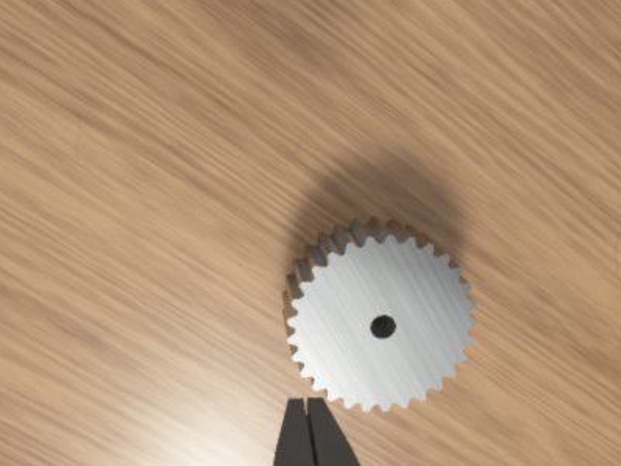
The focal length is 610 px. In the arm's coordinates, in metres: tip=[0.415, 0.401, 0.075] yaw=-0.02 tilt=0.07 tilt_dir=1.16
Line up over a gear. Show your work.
Gear: at (367, 292)
Going straight down, the gripper lands at: (275, 287)
Error right in the image ≈ 0.024 m
Error up in the image ≈ 0.005 m
Image right, in the arm's axes = (cos(yaw), sin(yaw)) = (cos(-0.02), sin(-0.02)) = (1.000, -0.020)
Image up, in the arm's axes = (-sin(yaw), cos(yaw)) = (0.020, 1.000)
Move = error right × image right + error up × image up = 0.024 × (1.000, -0.020) + 0.005 × (0.020, 1.000) = (0.024, 0.005) m
Target = tip + move = (0.415, 0.401) + (0.024, 0.005) = (0.439, 0.406) m
Distance to move = √(0.024² + 0.005²) = 0.025 m
Lined up already (within 0.02 m)? 0.025 ≥ 0.02, so no
